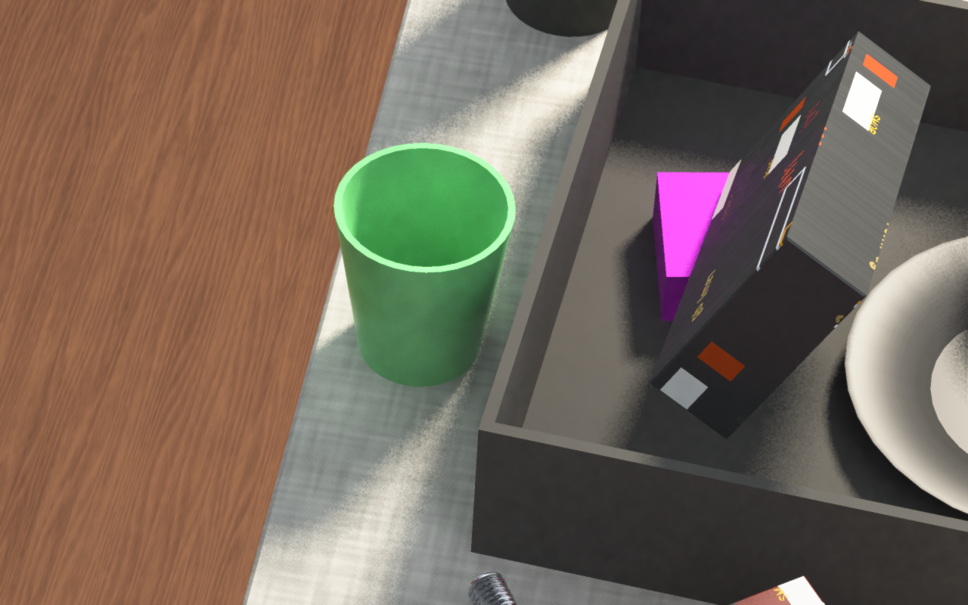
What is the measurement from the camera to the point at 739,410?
4.842 feet

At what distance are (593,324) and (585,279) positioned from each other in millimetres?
26

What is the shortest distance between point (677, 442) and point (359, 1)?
5.052 feet

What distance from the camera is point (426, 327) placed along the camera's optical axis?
1541 mm

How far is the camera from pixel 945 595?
4.810ft

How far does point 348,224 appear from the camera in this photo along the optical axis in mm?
1550

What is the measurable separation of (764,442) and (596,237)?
13.4cm

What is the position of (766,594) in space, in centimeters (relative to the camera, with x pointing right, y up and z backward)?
(10.8, -11.1, -143.1)

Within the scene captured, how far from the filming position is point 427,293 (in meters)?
1.522

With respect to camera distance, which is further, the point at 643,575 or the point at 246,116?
the point at 246,116

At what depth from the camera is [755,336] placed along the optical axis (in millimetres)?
1456

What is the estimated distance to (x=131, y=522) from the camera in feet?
8.762

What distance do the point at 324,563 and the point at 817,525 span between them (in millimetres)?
202

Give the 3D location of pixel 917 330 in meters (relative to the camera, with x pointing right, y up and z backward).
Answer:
(0.184, -0.012, -1.593)

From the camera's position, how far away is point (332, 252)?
2.861 m

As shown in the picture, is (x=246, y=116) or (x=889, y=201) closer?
(x=889, y=201)

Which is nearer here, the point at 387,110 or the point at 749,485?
the point at 749,485
